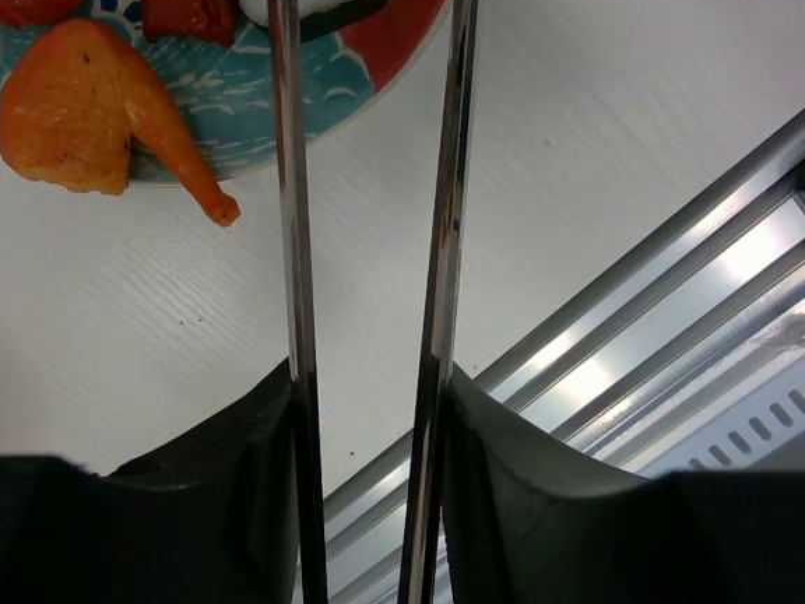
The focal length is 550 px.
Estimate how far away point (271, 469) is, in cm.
9.1
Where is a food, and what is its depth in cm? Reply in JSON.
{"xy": [83, 91], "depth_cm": 15.2}
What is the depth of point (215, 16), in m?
0.153
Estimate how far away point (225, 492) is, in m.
0.064
